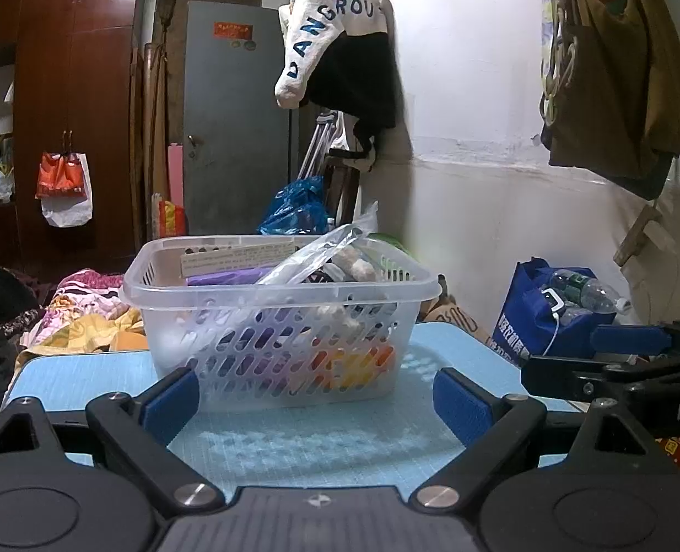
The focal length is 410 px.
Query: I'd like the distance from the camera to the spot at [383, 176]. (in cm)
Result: 161.6 centimeters.
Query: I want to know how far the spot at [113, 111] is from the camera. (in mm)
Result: Its depth is about 2010 millimeters.
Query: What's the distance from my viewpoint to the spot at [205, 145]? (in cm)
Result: Maybe 258.4 centimeters.
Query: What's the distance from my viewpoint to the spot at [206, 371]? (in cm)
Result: 33.6 centimeters or so.
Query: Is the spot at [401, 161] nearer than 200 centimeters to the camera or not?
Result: yes
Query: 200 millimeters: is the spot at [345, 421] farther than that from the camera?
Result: yes
